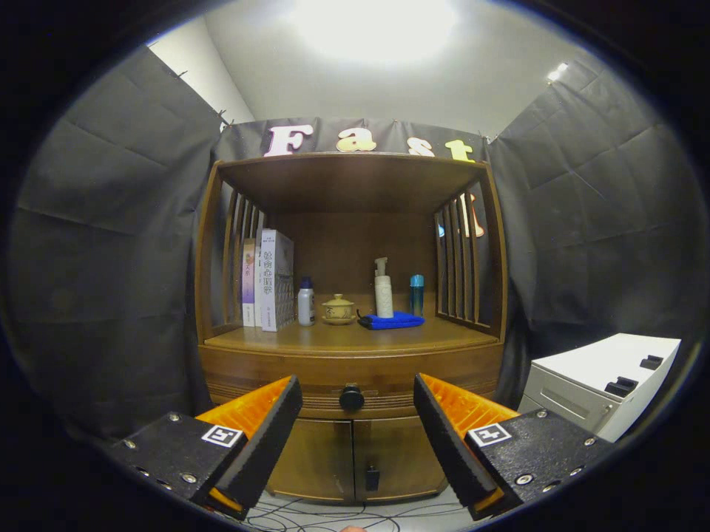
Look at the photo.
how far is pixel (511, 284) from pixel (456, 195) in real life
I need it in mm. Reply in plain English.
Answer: It comes to 817 mm.
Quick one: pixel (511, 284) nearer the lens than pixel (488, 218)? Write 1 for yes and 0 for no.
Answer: 0
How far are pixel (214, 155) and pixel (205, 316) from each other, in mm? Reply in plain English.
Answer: That's roughly 1344 mm.
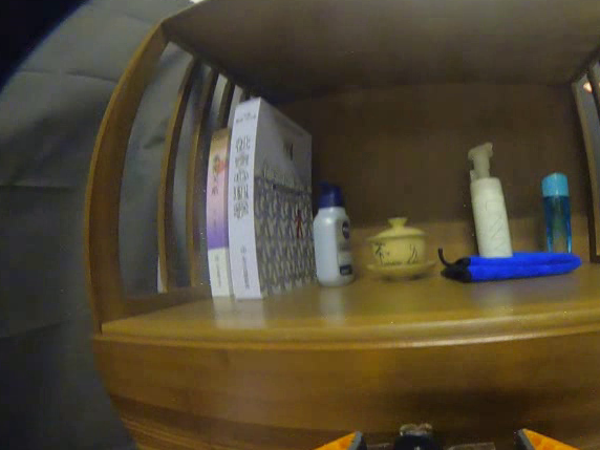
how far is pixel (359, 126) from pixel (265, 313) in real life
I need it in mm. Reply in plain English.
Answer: It comes to 418 mm.
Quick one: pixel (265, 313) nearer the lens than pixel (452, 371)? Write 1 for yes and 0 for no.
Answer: 0
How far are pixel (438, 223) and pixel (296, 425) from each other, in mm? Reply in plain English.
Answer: That's roughly 409 mm.
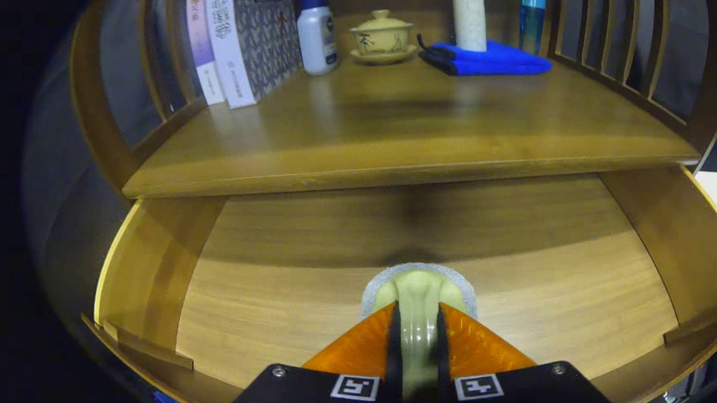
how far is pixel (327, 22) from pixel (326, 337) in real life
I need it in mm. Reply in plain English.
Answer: It comes to 369 mm.
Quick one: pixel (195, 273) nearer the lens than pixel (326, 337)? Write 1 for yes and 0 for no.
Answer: 0
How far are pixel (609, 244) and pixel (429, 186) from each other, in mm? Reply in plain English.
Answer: That's roughly 210 mm.
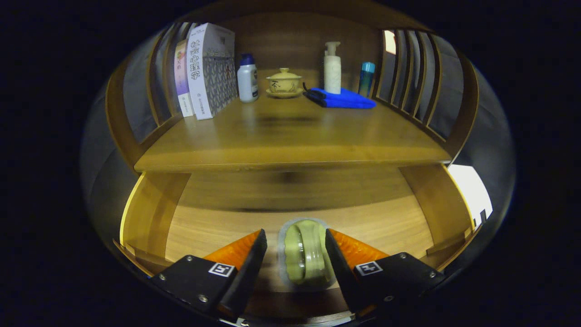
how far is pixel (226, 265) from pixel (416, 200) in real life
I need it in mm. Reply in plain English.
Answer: It comes to 349 mm.
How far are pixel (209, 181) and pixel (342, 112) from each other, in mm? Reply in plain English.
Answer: That's roughly 300 mm.
